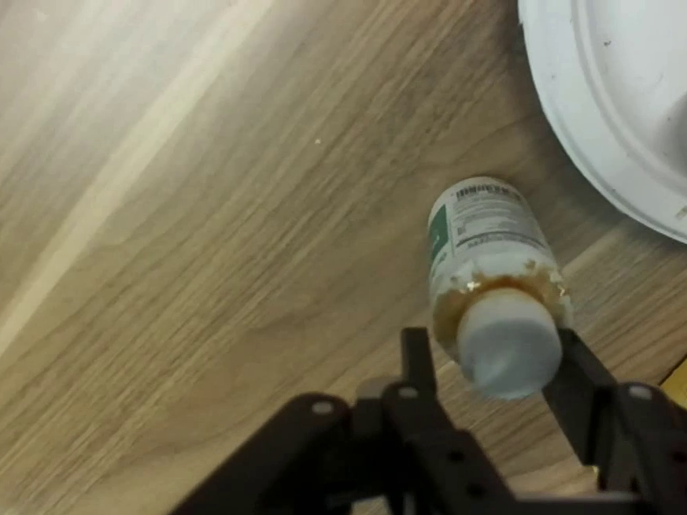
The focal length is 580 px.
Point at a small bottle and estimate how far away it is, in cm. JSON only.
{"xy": [499, 298], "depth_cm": 15.5}
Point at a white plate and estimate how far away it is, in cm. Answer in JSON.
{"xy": [656, 127], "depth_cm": 21.1}
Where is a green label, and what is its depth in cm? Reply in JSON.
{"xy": [440, 223], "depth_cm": 20.7}
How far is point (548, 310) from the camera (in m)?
0.160
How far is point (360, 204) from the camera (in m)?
0.232
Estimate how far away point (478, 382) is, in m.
0.156
